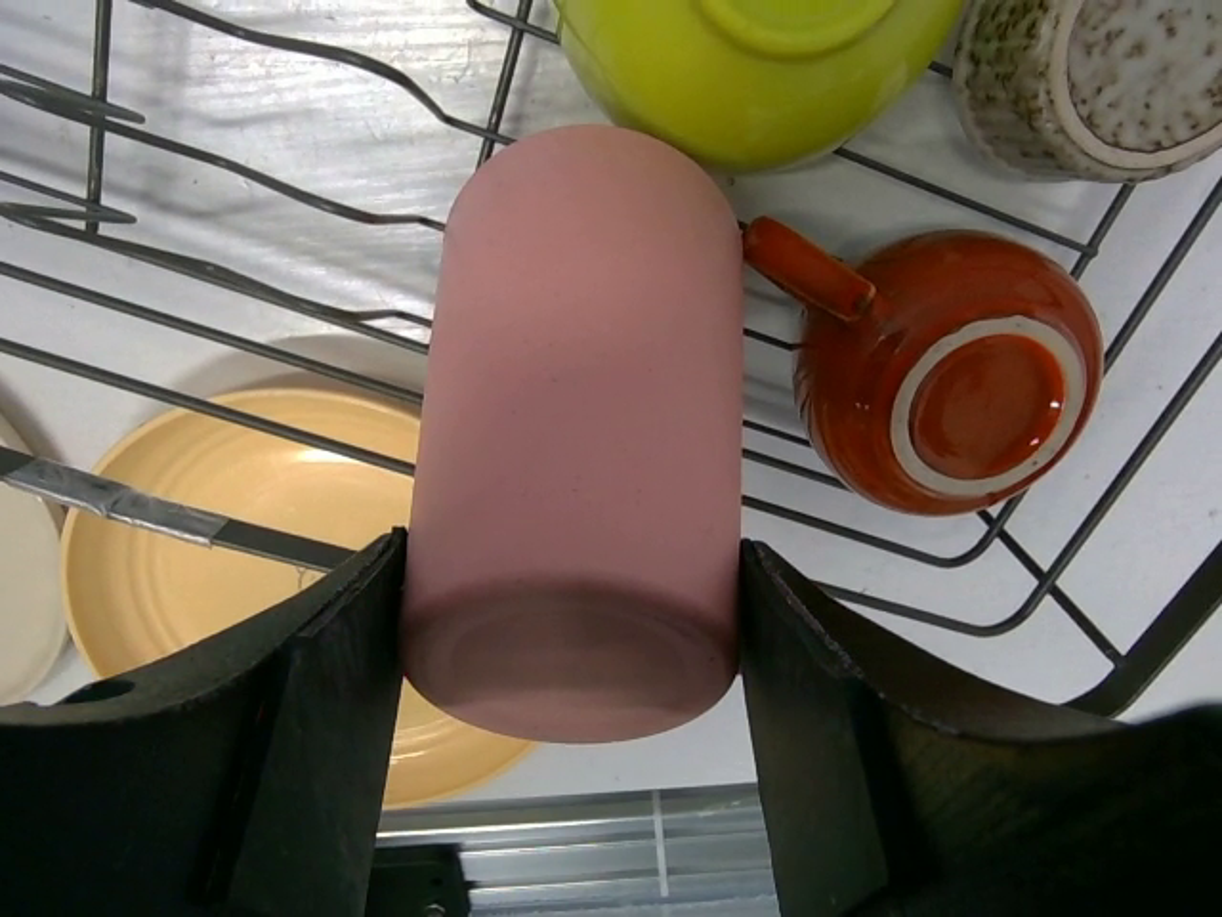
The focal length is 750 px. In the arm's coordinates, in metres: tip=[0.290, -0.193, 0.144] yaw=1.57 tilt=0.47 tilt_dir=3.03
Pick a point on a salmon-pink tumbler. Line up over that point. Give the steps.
Salmon-pink tumbler: at (583, 421)
Where the gripper would land: (578, 552)
Error right in the picture: about 0.001 m
Error up in the picture: about 0.033 m
Picture right, in the arm's axes = (cos(yaw), sin(yaw)) = (cos(1.57), sin(1.57)) = (0.001, 1.000)
Picture up, in the arm's axes = (-sin(yaw), cos(yaw)) = (-1.000, 0.001)
Move = error right * picture right + error up * picture up = 0.001 * (0.001, 1.000) + 0.033 * (-1.000, 0.001) = (-0.033, 0.001) m
Target = tip + move = (0.290, -0.193) + (-0.033, 0.001) = (0.257, -0.192) m
Distance to move = sqrt((-0.033)^2 + 0.001^2) = 0.033 m
Lined up already (within 0.02 m)? 0.033 >= 0.02, so no
